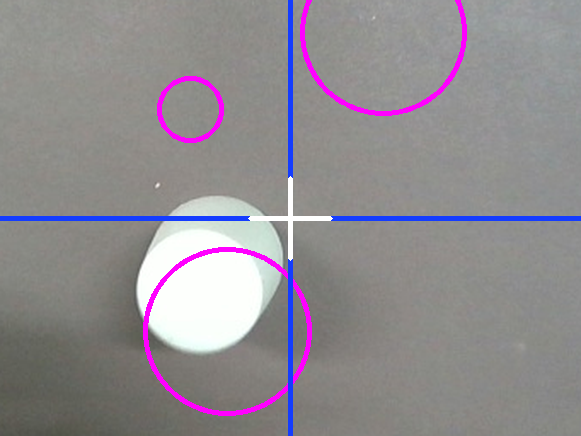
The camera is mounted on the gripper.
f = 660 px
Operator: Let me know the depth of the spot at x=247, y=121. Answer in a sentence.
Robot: The spot at x=247, y=121 appears at a camera distance of 37 cm.
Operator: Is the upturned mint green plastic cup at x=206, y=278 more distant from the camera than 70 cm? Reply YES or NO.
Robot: NO
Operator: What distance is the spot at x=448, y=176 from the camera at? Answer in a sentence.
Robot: The estimated depth of the spot at x=448, y=176 from the camera is 37 cm.
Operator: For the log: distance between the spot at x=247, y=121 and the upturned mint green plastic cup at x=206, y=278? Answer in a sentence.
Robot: Measured in 3D, the distance from the spot at x=247, y=121 to the upturned mint green plastic cup at x=206, y=278 is 11 cm.
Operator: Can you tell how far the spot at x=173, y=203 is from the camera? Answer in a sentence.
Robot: From where the picture was taken, the spot at x=173, y=203 is about 37 cm away.
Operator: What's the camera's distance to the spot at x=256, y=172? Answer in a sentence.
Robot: From the viewpoint of this photo, the spot at x=256, y=172 is 37 cm away.
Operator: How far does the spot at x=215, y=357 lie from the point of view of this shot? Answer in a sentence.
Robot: The depth of the spot at x=215, y=357 is 38 cm.
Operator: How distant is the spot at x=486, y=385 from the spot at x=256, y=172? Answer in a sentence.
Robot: distance from the spot at x=256, y=172 to the spot at x=486, y=385 is roughly 18 cm
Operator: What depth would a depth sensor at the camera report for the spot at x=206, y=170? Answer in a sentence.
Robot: The depth of the spot at x=206, y=170 is 37 cm.
